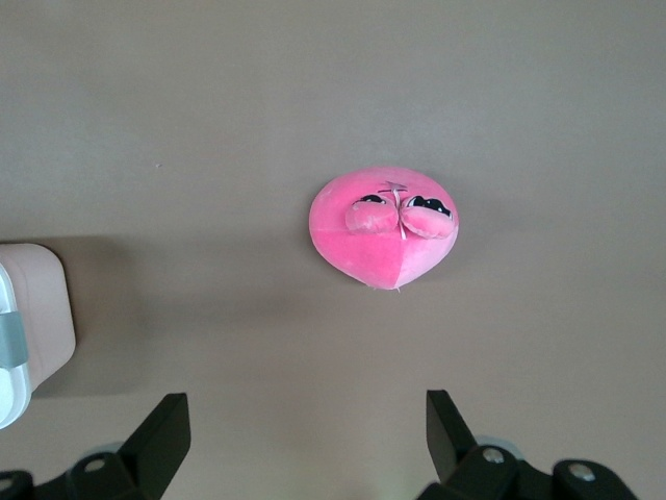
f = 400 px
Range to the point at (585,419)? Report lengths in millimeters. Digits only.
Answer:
633
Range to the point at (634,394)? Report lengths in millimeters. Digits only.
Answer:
624
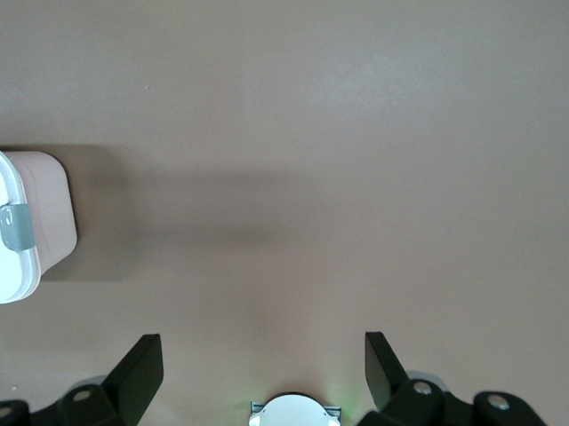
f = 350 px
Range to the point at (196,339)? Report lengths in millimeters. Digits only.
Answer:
682
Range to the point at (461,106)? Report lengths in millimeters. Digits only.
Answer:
531
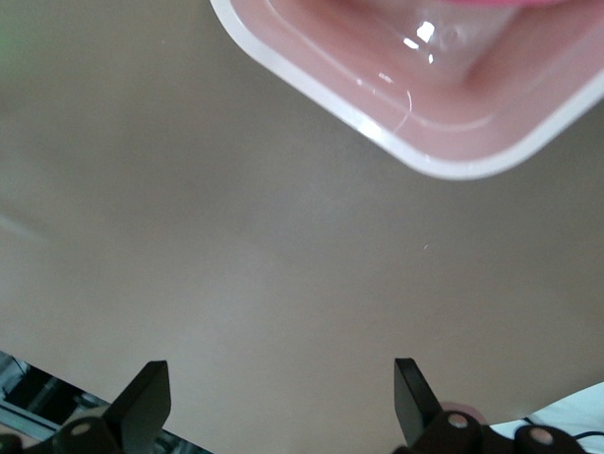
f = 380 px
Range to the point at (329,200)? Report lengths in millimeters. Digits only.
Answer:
461
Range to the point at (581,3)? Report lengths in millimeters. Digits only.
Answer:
286
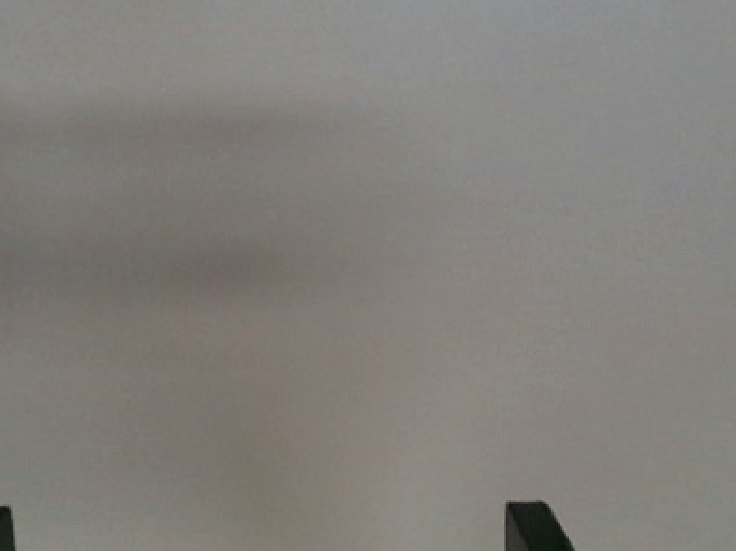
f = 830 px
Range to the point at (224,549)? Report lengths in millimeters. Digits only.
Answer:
692
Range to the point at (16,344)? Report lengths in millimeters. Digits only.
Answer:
629
